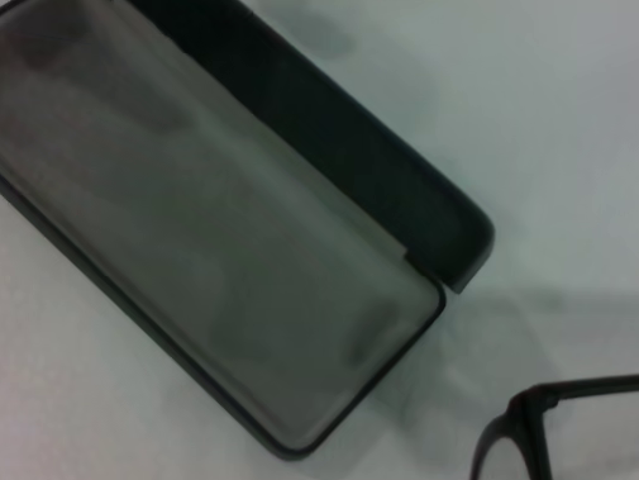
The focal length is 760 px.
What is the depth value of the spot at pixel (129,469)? I'd estimate 19.7 cm.
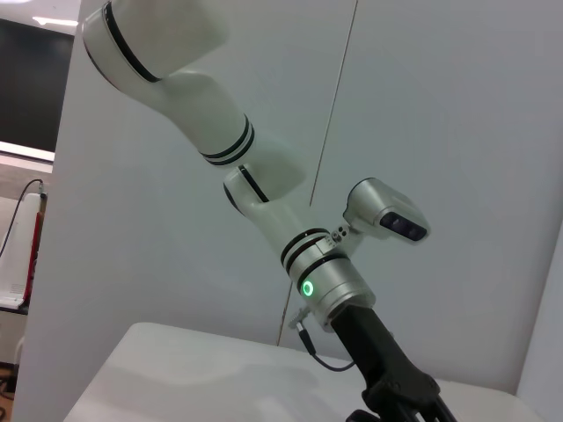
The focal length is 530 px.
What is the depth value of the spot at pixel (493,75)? I'd estimate 76.1 cm.
